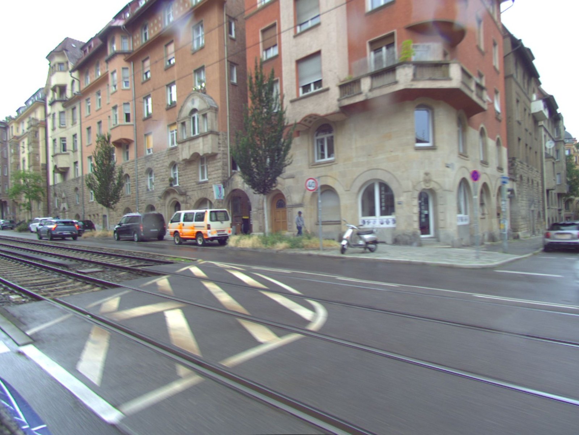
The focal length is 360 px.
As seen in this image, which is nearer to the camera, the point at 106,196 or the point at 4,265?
the point at 4,265

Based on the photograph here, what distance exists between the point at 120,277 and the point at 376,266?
7.18 m

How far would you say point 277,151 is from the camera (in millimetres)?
16962

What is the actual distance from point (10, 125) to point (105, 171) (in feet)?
161

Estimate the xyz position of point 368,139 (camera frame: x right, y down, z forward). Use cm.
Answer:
(388, -376, 1773)

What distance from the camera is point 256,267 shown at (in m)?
10.4

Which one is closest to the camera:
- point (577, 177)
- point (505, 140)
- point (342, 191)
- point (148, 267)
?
point (148, 267)

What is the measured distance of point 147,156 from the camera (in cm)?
3271

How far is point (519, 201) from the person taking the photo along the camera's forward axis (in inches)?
1167

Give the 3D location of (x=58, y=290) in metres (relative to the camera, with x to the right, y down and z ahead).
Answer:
(-5.39, 1.65, 8.51)

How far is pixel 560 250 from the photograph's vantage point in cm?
1675

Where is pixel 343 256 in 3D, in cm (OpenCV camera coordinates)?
(198, 136, 1305)

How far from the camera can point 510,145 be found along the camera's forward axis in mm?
29212

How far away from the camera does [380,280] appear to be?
17.6m

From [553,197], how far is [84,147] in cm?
5989

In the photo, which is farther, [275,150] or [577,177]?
[577,177]

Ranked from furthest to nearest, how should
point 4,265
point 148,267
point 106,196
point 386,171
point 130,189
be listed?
1. point 130,189
2. point 106,196
3. point 386,171
4. point 4,265
5. point 148,267

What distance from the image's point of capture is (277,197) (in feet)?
74.9

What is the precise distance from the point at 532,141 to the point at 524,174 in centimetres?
667

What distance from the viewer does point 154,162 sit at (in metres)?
32.0

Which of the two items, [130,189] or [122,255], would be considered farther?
[130,189]

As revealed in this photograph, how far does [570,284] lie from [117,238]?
26307 mm

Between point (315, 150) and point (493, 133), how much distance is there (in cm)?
1277
